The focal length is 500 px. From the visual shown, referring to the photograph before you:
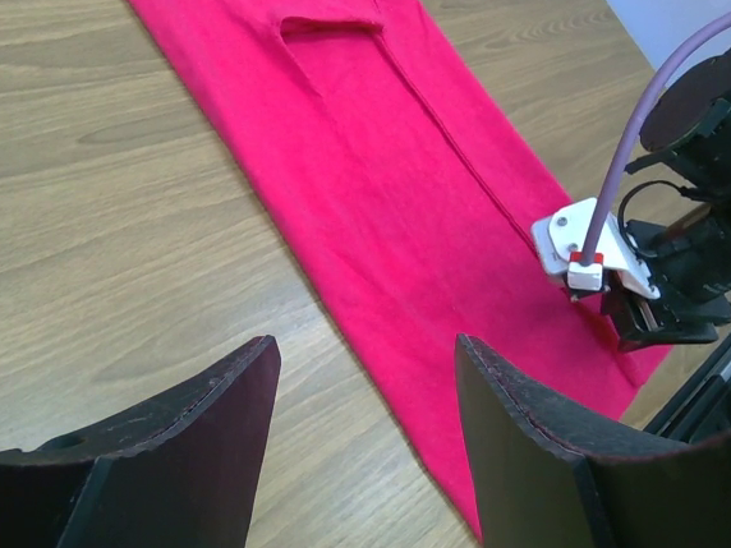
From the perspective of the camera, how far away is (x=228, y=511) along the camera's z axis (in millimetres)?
101

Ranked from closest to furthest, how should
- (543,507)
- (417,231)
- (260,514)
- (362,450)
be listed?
(543,507), (260,514), (362,450), (417,231)

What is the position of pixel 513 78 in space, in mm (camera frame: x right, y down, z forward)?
(159, -210, 534)

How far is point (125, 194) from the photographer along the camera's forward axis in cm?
33.0

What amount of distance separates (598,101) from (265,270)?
46.5 cm

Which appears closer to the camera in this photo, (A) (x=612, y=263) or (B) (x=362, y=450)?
(A) (x=612, y=263)

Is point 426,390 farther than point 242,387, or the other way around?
point 426,390

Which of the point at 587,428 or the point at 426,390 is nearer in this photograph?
the point at 587,428

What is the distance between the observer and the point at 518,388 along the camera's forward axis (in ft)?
0.315

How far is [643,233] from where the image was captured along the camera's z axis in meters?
0.338

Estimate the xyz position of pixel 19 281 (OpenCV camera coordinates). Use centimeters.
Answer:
(-19.6, 0.4, 28.8)

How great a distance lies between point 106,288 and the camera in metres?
0.305

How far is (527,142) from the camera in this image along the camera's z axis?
50.4cm

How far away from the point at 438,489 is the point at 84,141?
329mm

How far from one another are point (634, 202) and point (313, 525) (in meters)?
0.467

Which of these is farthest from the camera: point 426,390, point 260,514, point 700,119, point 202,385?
point 426,390

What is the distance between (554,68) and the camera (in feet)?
1.873

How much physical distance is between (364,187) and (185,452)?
33.8cm

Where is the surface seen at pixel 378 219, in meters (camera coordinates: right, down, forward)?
(0.011, -0.043, 0.396)

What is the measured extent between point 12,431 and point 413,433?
9.13 inches

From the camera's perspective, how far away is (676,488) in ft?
0.134

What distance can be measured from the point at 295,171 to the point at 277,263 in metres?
0.075

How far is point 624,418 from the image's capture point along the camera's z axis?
1.375 feet
